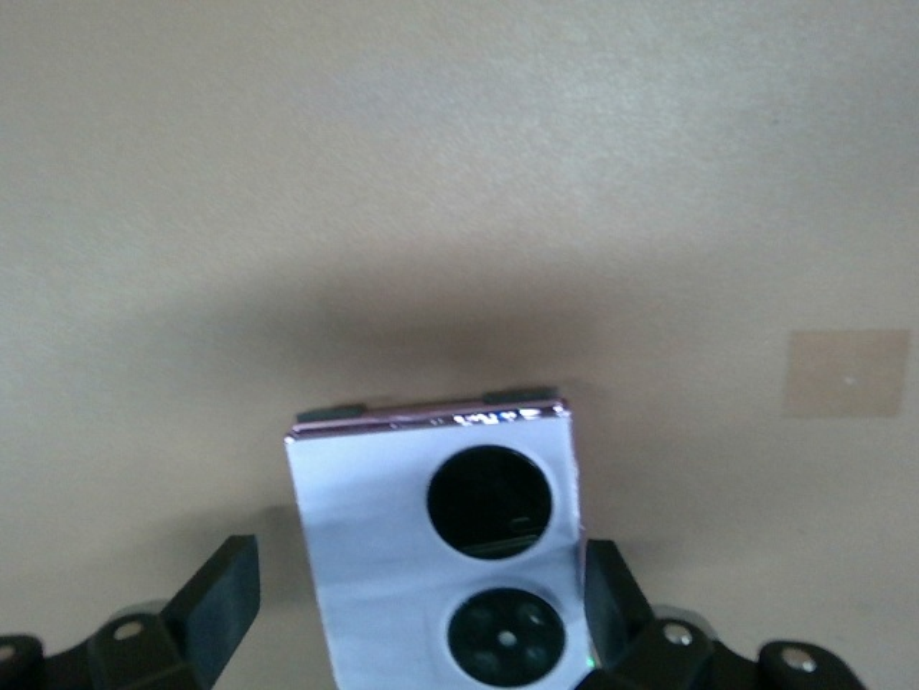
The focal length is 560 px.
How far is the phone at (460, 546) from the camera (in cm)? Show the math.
True size ≈ 7.3 cm
Edges: (310, 560), (582, 536)
Size in the image = sqrt((582 - 310)^2 + (560 - 536)^2) = 273 px
Distance from the camera = focal length * true size / size in the image = 560 * 7.3 / 273 = 15.0 cm
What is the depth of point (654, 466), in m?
0.15
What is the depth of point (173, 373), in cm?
16.1
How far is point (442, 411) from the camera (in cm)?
14.6
